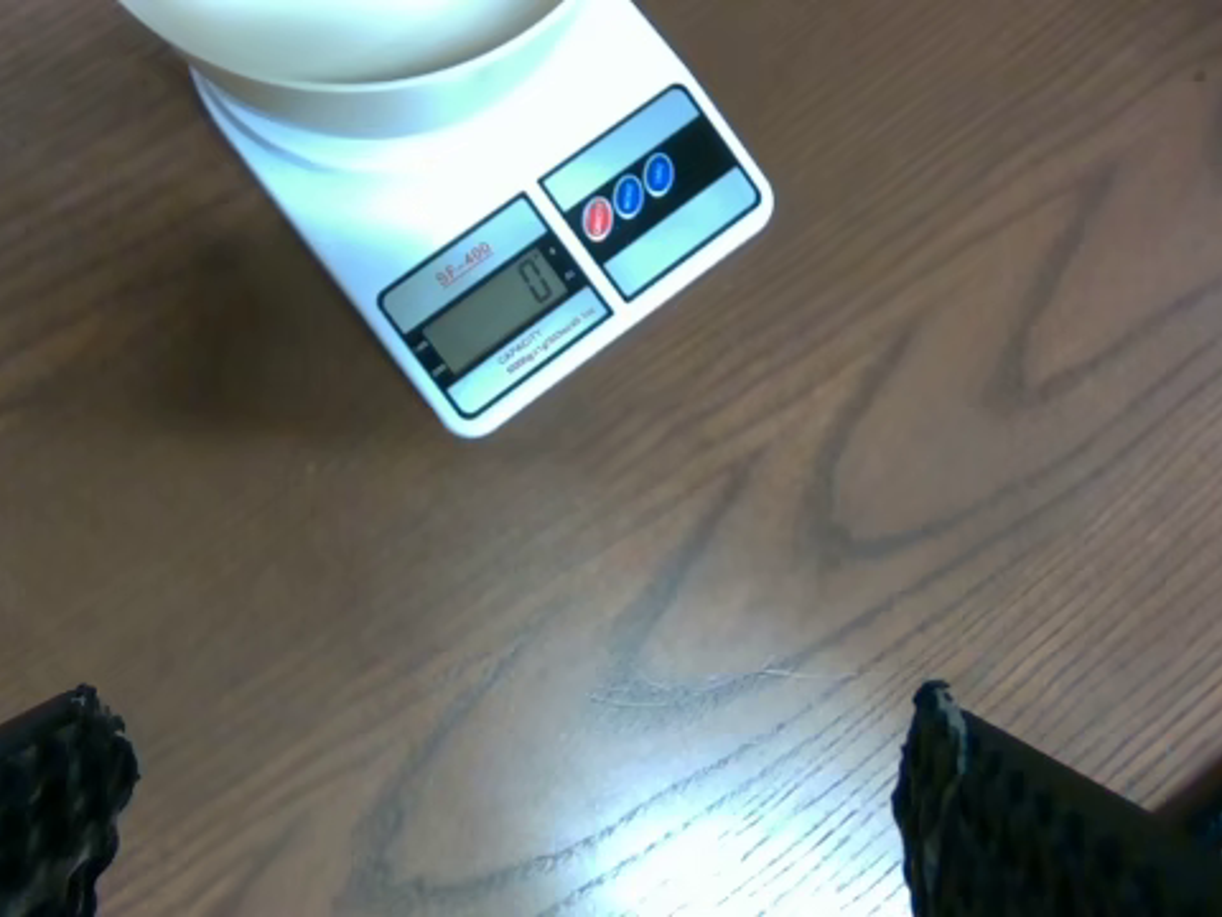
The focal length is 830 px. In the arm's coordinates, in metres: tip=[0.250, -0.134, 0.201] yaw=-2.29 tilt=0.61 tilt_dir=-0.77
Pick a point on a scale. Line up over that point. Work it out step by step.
Scale: pixel (510, 230)
Where the gripper would land: (494, 640)
Error right in the picture ≈ 0.003 m
Error up in the picture ≈ 0.145 m
Picture right, in the arm's axes = (cos(yaw), sin(yaw)) = (cos(-2.29), sin(-2.29)) = (-0.659, -0.752)
Picture up, in the arm's axes = (-sin(yaw), cos(yaw)) = (0.752, -0.659)
Move = error right × picture right + error up × picture up = 0.003 × (-0.659, -0.752) + 0.145 × (0.752, -0.659) = (0.107, -0.098) m
Target = tip + move = (0.250, -0.134) + (0.107, -0.098) = (0.357, -0.232) m
Length of the move = √(0.107² + (-0.098)²) = 0.145 m
Lined up already (within 0.02 m)? 0.145 ≥ 0.02, so no
